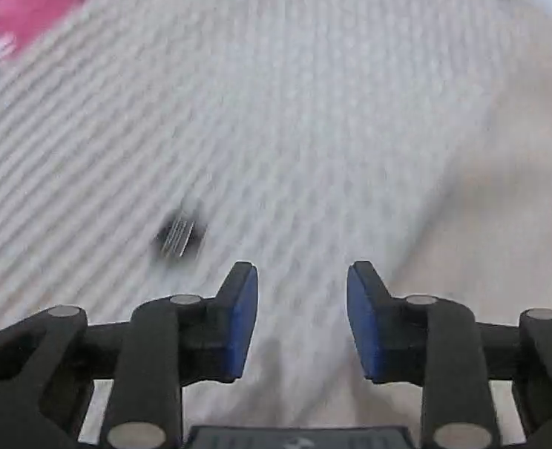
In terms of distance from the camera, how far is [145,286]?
0.782ft

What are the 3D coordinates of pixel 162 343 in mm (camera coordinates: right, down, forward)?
(-19, 19, 87)

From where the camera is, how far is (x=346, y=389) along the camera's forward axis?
0.679ft

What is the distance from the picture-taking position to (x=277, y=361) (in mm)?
214

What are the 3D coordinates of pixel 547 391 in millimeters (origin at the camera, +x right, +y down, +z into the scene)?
(41, 26, 74)

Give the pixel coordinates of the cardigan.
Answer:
[274,58]

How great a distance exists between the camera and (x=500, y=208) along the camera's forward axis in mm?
235

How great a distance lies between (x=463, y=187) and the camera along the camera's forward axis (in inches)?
9.55

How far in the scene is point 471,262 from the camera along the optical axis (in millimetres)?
224

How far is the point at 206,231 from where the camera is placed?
9.70 inches

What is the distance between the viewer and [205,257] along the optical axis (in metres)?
0.241

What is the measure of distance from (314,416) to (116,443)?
15.1 cm
